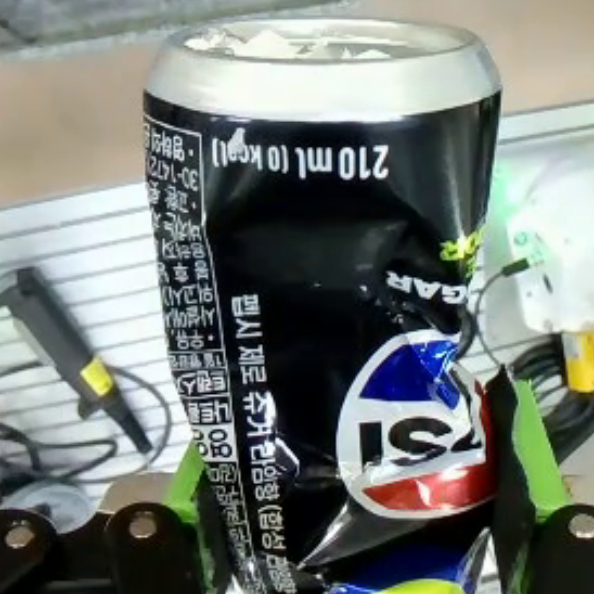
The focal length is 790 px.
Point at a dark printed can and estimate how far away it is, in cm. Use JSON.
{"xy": [324, 148], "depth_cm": 9.6}
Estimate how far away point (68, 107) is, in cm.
56.5
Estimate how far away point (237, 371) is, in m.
0.110
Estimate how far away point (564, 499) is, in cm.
11.5
